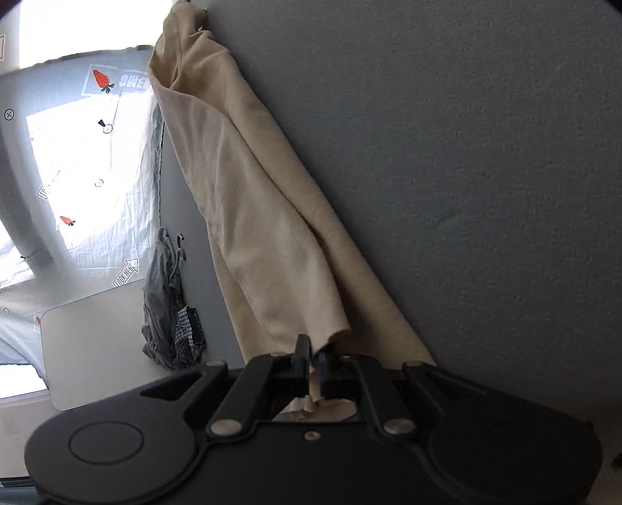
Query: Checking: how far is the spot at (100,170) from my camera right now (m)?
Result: It's roughly 0.635m from the lens.
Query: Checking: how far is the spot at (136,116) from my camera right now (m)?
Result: It's roughly 0.575m from the lens.
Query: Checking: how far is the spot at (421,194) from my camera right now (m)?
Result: It's roughly 0.111m from the lens.
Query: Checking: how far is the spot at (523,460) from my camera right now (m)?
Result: It's roughly 0.035m from the lens.
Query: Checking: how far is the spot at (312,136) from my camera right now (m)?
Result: It's roughly 0.161m from the lens.
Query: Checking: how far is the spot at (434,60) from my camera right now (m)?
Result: It's roughly 0.090m from the lens.
